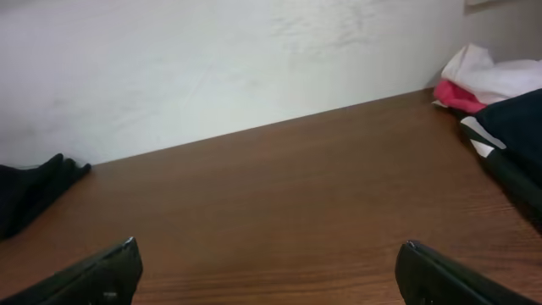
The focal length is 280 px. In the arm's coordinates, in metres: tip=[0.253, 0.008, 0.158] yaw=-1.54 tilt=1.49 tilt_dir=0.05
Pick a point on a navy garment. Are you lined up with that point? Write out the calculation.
Navy garment: pixel (512, 123)
Going straight down, the gripper lands: below the image
Gap right in the image ~ 0.274 m
Gap up in the image ~ 0.245 m
Image right, in the arm's axes = (cos(yaw), sin(yaw)) = (cos(-1.54), sin(-1.54)) = (0.031, -1.000)
Image up, in the arm's axes = (-sin(yaw), cos(yaw)) = (1.000, 0.031)
Move = gap right * image right + gap up * image up = 0.274 * (0.031, -1.000) + 0.245 * (1.000, 0.031) = (0.253, -0.266) m
New position = tip + move = (0.253, 0.008) + (0.253, -0.266) = (0.506, -0.258) m
Distance to move = sqrt(0.253**2 + (-0.266)**2) = 0.367 m
Lined up (within 0.02 m)? 0.367 >= 0.02, so no
